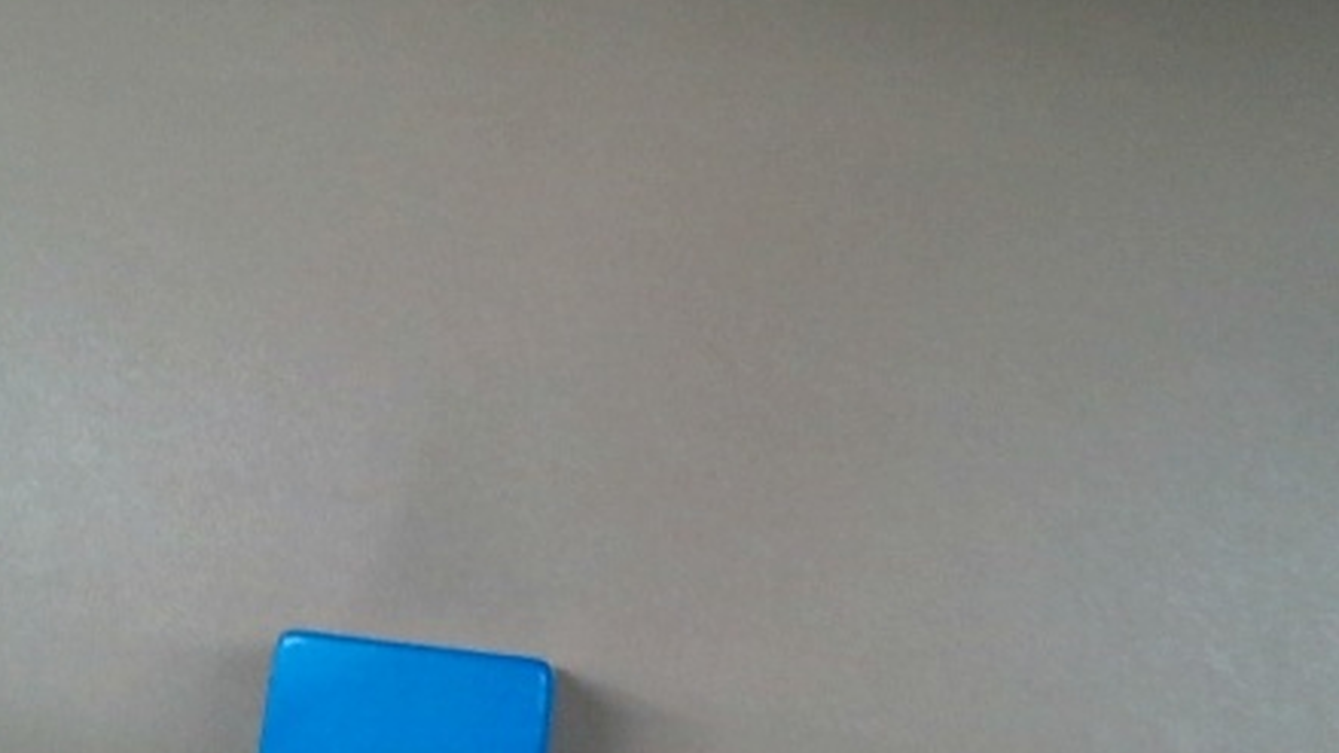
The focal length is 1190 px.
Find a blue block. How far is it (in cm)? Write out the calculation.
Pixel: (358, 705)
Edges: (266, 711), (550, 711)
Span in pixels = 550 - 266 = 284 px
True span: about 4.8 cm
Depth = focal length * true span / span in pixels = 1190 * 4.8 / 284 = 20.1 cm
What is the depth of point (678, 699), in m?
0.248
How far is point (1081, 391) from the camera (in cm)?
25.3
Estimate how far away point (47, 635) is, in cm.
26.1
